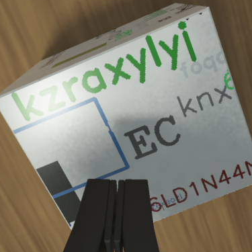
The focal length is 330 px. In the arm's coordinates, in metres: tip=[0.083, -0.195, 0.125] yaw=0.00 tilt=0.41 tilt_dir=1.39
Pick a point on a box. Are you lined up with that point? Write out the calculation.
Box: at (136, 114)
Going straight down, the gripper lands at: (119, 149)
Gap right in the image ≈ 0.008 m
Gap up in the image ≈ 0.017 m
Image right, in the arm's axes = (cos(yaw), sin(yaw)) = (cos(0.00), sin(0.00)) = (1.000, 0.000)
Image up, in the arm's axes = (-sin(yaw), cos(yaw)) = (0.000, 1.000)
Move = gap right × image right + gap up × image up = 0.008 × (1.000, 0.000) + 0.017 × (0.000, 1.000) = (0.008, 0.017) m
Goal = tip + move = (0.083, -0.195) + (0.008, 0.017) = (0.091, -0.178) m
Distance to move = √(0.008² + 0.017²) = 0.019 m
Lined up (within 0.02 m)? 0.019 < 0.02, so yes
